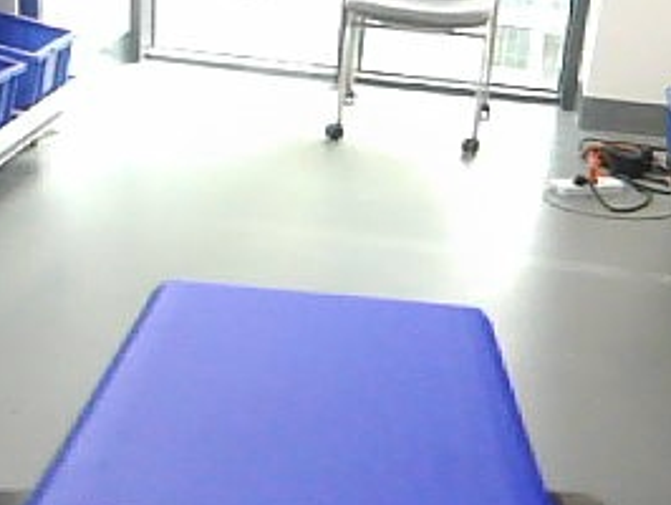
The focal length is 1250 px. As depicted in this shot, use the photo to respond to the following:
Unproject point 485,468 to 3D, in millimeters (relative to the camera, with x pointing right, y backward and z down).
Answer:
(13, -107, 18)

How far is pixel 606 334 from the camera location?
107.14 inches

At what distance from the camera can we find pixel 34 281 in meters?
2.77

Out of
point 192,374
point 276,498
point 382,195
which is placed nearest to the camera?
point 276,498

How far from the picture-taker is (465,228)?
130.05 inches

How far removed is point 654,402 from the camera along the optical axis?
2.43 meters

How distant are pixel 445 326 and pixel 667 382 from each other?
8.106 ft

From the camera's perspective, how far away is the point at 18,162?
3573 mm

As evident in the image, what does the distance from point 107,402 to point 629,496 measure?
2088mm

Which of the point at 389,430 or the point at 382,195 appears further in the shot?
the point at 382,195

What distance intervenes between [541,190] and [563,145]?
1.649 feet

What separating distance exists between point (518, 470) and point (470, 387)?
14 millimetres

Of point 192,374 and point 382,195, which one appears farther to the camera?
point 382,195

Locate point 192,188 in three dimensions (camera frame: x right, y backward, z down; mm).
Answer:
(-398, -3459, -179)

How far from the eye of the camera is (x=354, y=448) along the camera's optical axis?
0.11 m

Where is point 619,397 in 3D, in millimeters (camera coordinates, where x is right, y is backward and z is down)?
(551, -2444, 283)

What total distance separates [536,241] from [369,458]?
3.17 m

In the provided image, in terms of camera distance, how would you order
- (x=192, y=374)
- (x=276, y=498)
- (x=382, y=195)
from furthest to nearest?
(x=382, y=195), (x=192, y=374), (x=276, y=498)

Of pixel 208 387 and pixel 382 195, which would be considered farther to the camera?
pixel 382 195

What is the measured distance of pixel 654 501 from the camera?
6.851 feet

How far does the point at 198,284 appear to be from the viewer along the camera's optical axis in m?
0.14

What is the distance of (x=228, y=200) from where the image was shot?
133.48 inches
